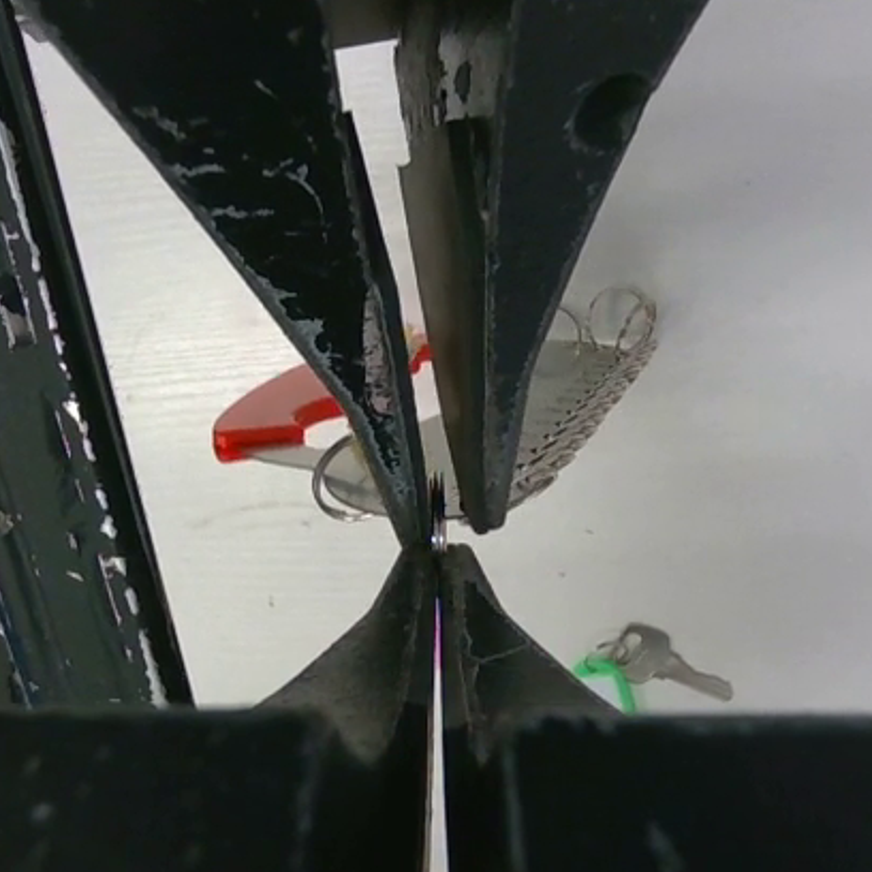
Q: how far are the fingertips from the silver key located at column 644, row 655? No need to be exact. Distance is 20 centimetres.
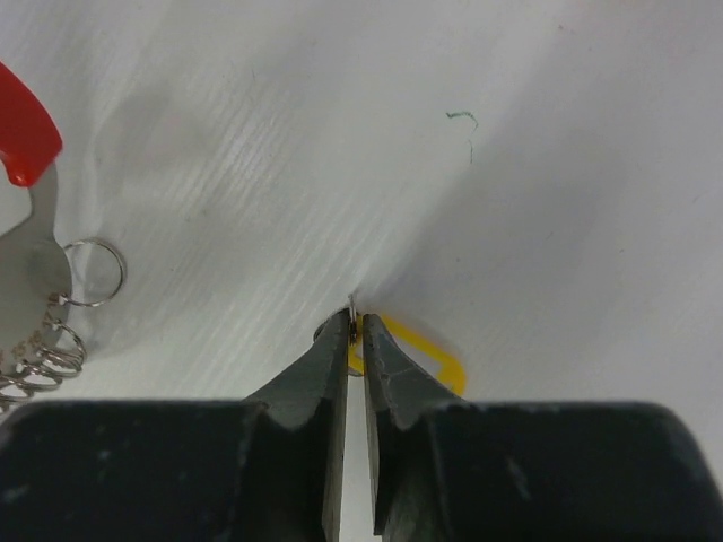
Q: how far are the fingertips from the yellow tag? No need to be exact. Distance is 4 centimetres.
